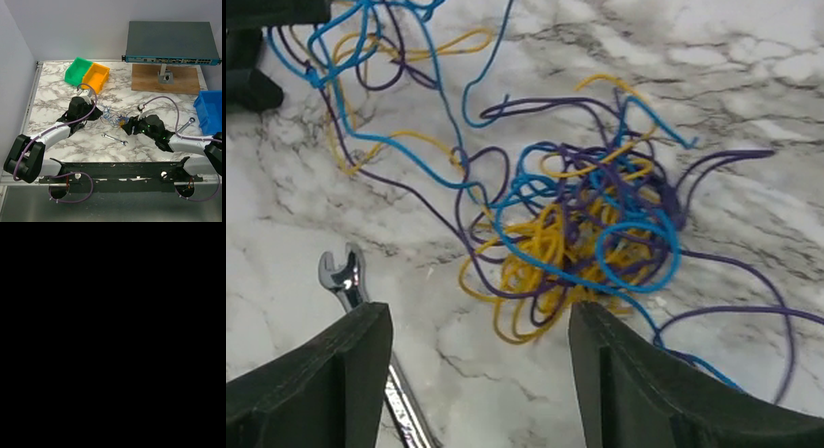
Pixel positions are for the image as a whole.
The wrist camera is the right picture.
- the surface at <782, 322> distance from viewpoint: 19.0 centimetres.
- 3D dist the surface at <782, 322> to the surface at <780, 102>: 8.8 centimetres.
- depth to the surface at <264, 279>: 28.0 centimetres.
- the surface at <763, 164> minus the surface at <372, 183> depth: -6.4 centimetres.
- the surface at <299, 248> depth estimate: 27.8 centimetres.
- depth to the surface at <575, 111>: 24.7 centimetres.
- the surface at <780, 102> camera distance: 21.6 centimetres.
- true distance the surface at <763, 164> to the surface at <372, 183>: 18.3 centimetres.
